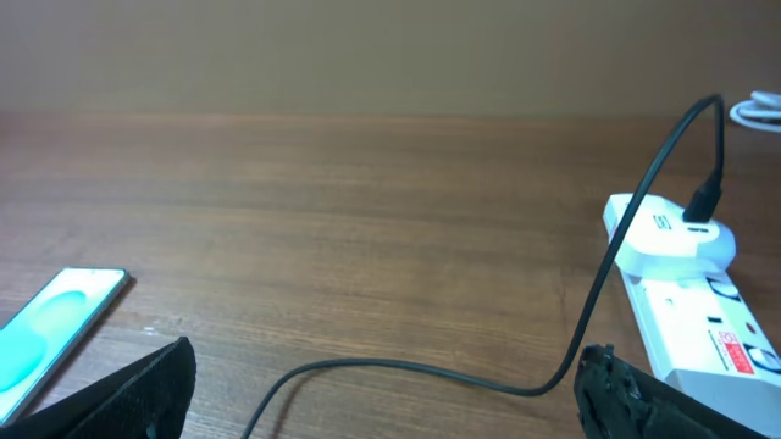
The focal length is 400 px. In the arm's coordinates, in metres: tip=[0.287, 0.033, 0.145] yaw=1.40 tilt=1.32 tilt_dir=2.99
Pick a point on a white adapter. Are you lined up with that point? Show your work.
White adapter: pixel (674, 249)
Going straight down, the gripper lands: below the picture
Gap right in the picture: about 0.180 m
Gap up in the picture: about 0.138 m
Picture right, in the arm's axes = (cos(yaw), sin(yaw)) = (cos(1.40), sin(1.40)) = (0.170, 0.985)
Picture up, in the arm's axes = (-sin(yaw), cos(yaw)) = (-0.985, 0.170)
Move = gap right * picture right + gap up * picture up = 0.180 * (0.170, 0.985) + 0.138 * (-0.985, 0.170) = (-0.105, 0.201) m
New position = tip + move = (0.287, 0.033) + (-0.105, 0.201) = (0.182, 0.234) m
Length of the move = sqrt((-0.105)^2 + 0.201^2) = 0.227 m
Lined up (within 0.02 m)? 0.227 >= 0.02, so no
